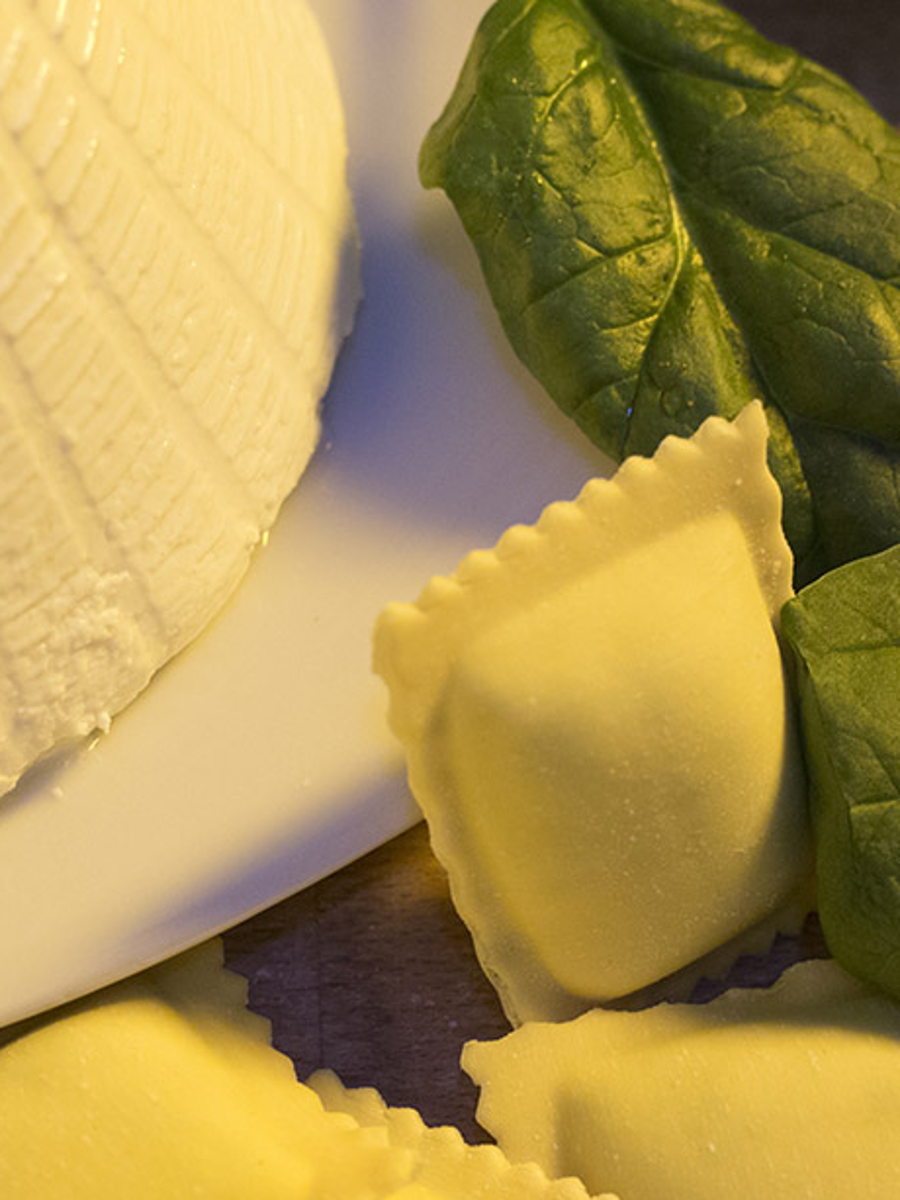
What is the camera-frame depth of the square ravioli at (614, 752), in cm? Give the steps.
Edge pixels: (551, 507), (719, 951)
Physical span parallel to the image plane: about 4.2 cm
Apparent span = sqrt((719 - 551)^2 + (951 - 507)^2) = 475 px
Focal length: about 4000 px
Distance from the camera = focal length * physical span / apparent span = 4000 * 4.2 / 475 = 35.4 cm
